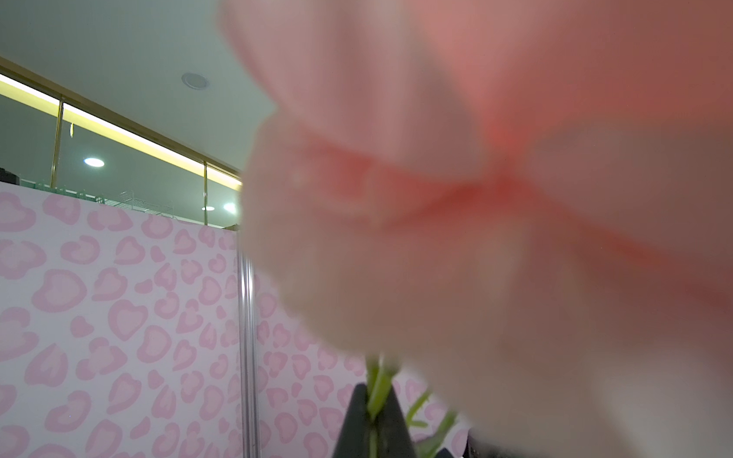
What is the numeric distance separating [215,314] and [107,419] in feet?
0.919

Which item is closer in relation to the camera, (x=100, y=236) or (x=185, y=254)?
(x=100, y=236)

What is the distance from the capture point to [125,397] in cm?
57.2

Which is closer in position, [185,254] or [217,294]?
[185,254]

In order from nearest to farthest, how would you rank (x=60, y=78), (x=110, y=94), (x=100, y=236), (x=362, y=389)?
(x=362, y=389), (x=100, y=236), (x=60, y=78), (x=110, y=94)

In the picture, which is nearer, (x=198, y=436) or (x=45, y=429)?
(x=45, y=429)

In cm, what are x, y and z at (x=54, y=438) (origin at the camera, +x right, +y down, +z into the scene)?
(-50.1, 31.5, 47.5)

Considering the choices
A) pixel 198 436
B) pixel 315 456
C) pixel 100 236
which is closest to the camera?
pixel 100 236

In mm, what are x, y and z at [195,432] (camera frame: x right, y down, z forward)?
(-395, 440, 679)

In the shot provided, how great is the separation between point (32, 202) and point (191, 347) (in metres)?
0.397

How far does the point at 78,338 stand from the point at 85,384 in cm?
7.8

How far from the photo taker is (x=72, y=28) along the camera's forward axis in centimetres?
143.6

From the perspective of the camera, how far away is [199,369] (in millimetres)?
717

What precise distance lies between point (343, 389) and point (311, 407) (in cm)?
10.5

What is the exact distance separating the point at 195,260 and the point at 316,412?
1.594 feet

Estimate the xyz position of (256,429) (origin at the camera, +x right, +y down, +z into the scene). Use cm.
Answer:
(-30.3, 51.7, 80.4)

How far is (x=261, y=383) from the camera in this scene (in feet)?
2.725

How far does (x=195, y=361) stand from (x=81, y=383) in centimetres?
21.7

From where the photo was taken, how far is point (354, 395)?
8.6 cm

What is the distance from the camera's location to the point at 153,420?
60.7cm

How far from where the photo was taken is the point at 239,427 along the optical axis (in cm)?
78.4

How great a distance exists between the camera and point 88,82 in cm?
170.3

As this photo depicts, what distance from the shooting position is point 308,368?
793 mm
